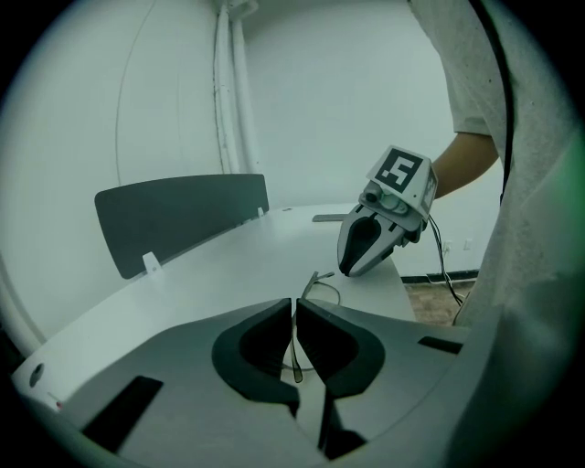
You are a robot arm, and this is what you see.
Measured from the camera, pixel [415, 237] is 6.5 inches away.
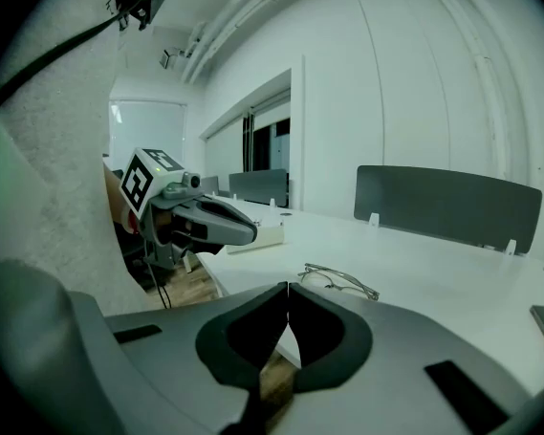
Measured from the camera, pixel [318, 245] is 16.4 inches away.
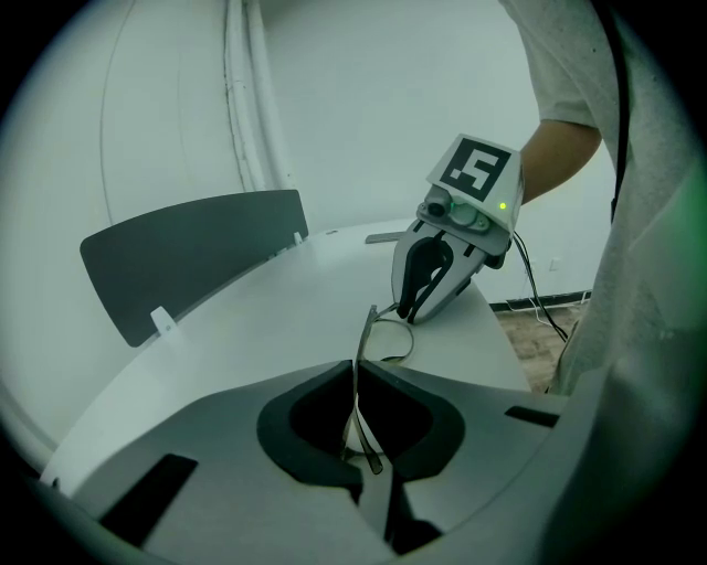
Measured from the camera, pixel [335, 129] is 26.7 inches away.
